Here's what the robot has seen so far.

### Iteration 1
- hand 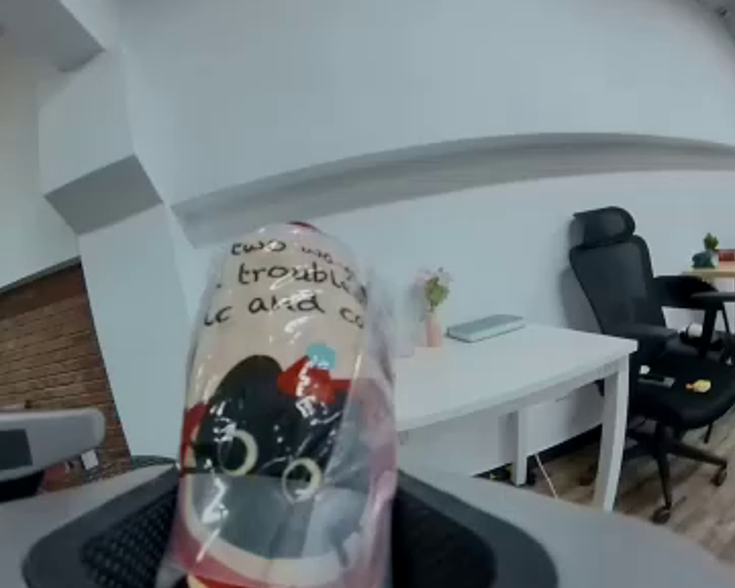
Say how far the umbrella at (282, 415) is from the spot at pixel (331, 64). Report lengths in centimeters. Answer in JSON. {"value_cm": 134.7}

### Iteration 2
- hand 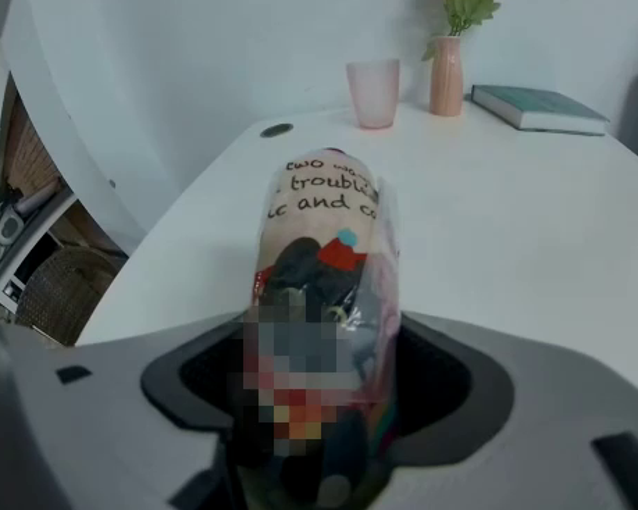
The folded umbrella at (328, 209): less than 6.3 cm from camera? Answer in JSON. {"value": false}
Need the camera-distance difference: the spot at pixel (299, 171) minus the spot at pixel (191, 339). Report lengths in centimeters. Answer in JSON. {"value_cm": 2.3}
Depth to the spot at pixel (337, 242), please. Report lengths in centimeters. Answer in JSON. {"value_cm": 9.0}
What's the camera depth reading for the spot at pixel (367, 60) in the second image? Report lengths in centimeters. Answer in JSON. {"value_cm": 29.4}
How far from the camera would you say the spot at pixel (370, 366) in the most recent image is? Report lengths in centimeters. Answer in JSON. {"value_cm": 8.2}
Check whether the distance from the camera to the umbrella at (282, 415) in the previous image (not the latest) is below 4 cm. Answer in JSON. {"value": false}
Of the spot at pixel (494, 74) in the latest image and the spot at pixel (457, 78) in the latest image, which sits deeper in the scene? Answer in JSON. {"value": "spot at pixel (494, 74) in the latest image"}
